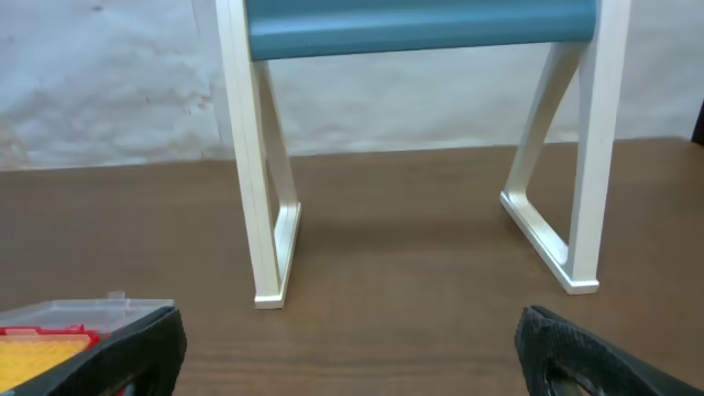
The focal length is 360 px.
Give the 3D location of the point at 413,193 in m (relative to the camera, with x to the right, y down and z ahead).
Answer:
(0.089, -0.011, 0.510)

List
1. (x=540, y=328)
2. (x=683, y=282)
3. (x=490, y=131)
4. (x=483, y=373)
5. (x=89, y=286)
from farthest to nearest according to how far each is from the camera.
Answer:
(x=490, y=131) → (x=89, y=286) → (x=683, y=282) → (x=483, y=373) → (x=540, y=328)

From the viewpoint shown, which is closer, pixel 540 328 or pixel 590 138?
pixel 540 328

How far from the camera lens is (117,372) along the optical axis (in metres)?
0.073

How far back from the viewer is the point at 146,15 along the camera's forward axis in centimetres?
54.0

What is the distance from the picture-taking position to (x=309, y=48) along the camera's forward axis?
11.02 inches

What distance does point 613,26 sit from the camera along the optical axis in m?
0.261

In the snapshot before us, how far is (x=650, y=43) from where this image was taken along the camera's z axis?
0.560 meters

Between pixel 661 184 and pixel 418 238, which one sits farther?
pixel 661 184

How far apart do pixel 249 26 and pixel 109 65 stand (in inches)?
17.26

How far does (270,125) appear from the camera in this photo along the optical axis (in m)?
0.376

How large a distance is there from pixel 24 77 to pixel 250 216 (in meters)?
0.566

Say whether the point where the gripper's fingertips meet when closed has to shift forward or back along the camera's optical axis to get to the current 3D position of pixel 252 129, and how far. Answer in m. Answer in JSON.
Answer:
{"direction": "forward", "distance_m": 0.190}

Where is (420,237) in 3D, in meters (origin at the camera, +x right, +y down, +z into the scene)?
(0.083, 0.042, 0.421)

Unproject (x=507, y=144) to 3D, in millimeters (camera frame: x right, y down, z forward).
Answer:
(277, -99, 631)

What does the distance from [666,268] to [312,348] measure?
352 millimetres

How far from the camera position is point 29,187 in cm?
59.0

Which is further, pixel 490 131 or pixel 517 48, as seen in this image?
pixel 490 131

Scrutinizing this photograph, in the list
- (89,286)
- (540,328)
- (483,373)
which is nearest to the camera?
(540,328)

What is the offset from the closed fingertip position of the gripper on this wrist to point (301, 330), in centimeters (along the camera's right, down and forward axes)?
(-4.2, 7.8, 21.6)

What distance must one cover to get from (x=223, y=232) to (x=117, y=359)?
39.2cm

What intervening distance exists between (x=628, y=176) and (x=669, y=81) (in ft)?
0.696

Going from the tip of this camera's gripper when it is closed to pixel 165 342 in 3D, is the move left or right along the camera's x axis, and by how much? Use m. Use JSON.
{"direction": "left", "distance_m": 0.047}

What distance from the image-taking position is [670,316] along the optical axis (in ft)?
1.000

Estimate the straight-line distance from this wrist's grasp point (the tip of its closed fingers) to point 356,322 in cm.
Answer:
23.2

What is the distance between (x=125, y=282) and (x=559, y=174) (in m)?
0.581

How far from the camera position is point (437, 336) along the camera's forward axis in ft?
0.989
